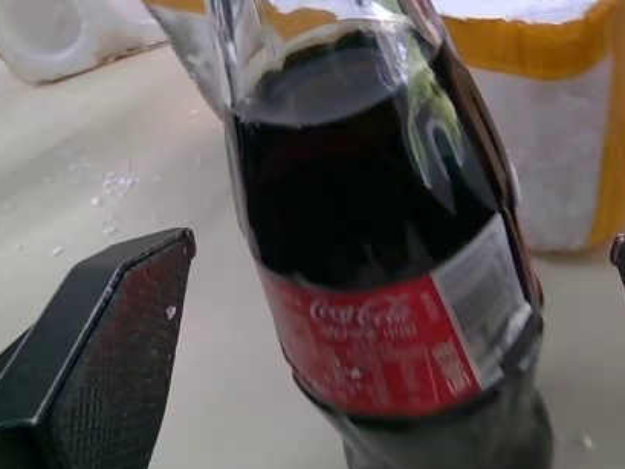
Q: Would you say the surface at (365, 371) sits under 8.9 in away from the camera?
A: yep
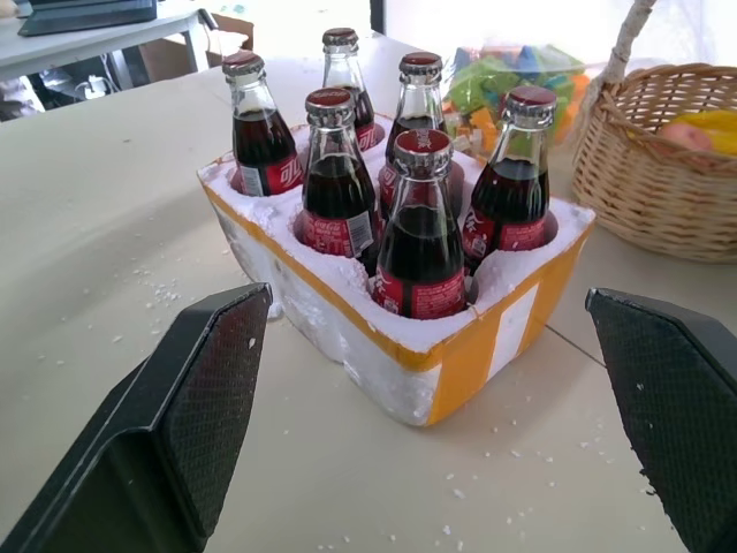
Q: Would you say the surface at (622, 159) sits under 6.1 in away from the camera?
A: nope
